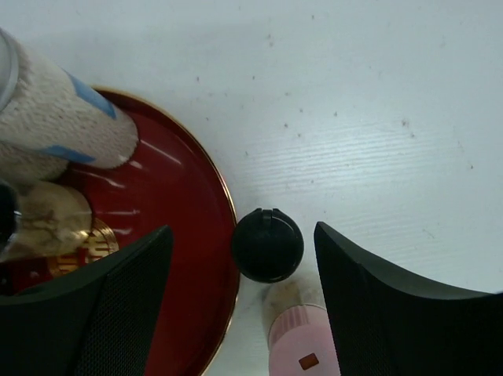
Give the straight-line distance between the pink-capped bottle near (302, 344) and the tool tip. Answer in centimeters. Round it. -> My estimate: 7 cm.
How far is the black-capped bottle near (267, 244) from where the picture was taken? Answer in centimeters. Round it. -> Depth: 17 cm.
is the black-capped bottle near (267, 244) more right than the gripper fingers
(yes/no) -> yes
